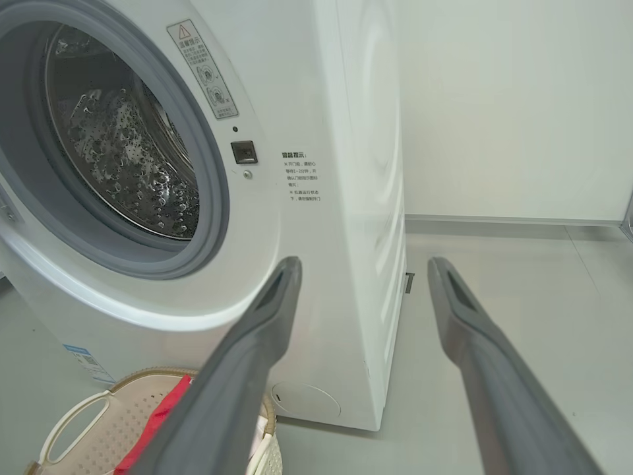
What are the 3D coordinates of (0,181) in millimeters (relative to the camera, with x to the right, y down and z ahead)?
(-406, -73, 439)

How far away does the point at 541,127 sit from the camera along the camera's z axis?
691 mm

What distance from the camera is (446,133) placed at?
0.78 m

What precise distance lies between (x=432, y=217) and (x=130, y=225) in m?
0.74

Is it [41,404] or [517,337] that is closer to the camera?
[517,337]

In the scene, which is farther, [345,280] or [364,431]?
[364,431]

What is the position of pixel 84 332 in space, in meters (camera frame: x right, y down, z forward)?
(-0.372, 0.152, 0.551)

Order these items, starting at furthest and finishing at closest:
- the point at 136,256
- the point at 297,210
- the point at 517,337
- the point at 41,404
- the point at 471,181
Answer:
the point at 471,181 > the point at 41,404 > the point at 517,337 > the point at 136,256 > the point at 297,210

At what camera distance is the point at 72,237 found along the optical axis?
45.6 cm

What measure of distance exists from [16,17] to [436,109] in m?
0.73

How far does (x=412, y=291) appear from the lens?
766 millimetres

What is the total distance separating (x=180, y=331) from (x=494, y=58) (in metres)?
0.79

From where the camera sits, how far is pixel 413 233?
99.0 cm

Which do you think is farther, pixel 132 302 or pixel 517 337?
pixel 517 337

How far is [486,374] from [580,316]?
0.77 metres

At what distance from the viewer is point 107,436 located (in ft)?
1.59

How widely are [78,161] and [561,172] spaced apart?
97.7cm

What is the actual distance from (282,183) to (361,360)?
0.24 m

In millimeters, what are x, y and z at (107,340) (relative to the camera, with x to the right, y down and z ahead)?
(-332, 164, 545)

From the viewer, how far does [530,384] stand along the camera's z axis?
0.193 ft

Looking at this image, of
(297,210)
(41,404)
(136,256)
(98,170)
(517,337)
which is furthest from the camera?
(41,404)

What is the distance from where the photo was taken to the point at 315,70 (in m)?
0.23

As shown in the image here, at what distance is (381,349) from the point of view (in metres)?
0.48
